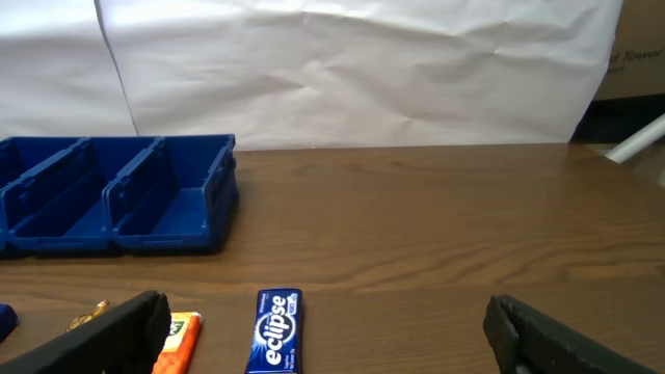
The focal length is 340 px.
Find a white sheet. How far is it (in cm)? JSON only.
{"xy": [353, 72], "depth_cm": 54.4}
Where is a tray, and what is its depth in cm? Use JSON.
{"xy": [114, 197], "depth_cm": 33.7}
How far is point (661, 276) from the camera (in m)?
0.347
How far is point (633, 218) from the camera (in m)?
0.440
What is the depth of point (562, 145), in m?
0.653
